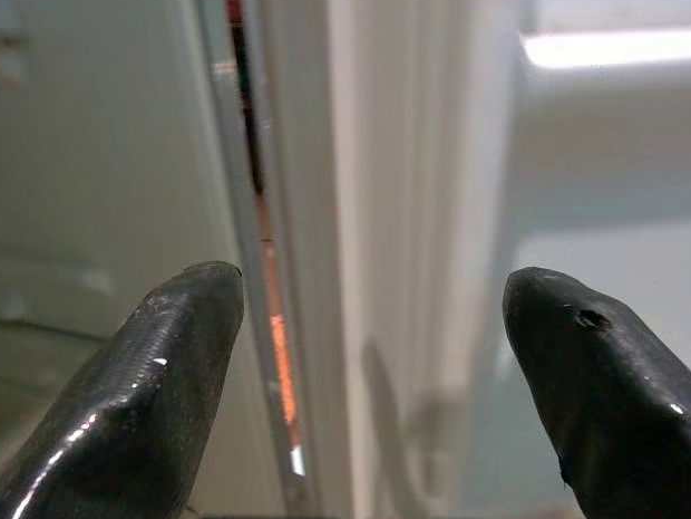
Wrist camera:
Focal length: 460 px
Measured from the camera, the surface at (x=198, y=115) is 0.193 metres away.
Measured from the camera, the surface at (x=241, y=244) is 0.225 metres away.
Measured from the camera, the surface at (x=26, y=27) is 0.189 metres away.
Measured from the camera, the surface at (x=567, y=462) is 0.076 metres away.
Measured from the camera, the surface at (x=245, y=159) is 0.198 metres away.
Measured from the camera, the surface at (x=309, y=272) is 0.215 metres away.
